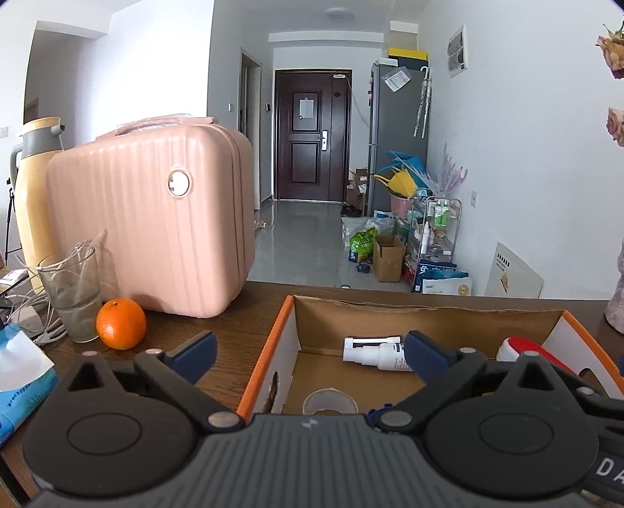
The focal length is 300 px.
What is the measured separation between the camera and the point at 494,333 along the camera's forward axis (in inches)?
10.81

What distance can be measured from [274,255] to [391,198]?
1197 millimetres

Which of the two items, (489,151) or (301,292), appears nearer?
(301,292)

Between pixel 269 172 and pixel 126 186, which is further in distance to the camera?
pixel 269 172

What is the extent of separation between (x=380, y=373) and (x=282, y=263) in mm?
2254

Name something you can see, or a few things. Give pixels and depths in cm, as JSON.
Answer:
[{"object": "brown tabletop", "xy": [233, 325], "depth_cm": 35.0}]

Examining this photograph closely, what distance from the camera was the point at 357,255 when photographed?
7.909ft

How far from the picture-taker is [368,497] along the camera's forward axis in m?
0.04

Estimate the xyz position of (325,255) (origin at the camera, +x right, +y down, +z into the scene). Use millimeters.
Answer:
(124, 16, 2699)

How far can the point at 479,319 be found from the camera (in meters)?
0.27

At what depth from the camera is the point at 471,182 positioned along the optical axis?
1.59m

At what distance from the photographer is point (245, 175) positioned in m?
0.36

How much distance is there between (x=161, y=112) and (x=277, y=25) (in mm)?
2300

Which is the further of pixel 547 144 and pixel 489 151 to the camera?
pixel 489 151

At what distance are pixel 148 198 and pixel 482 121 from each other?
5.723ft

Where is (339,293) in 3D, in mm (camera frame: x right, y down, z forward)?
(42, 59, 444)

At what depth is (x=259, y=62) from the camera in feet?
11.06

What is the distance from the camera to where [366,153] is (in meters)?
4.27
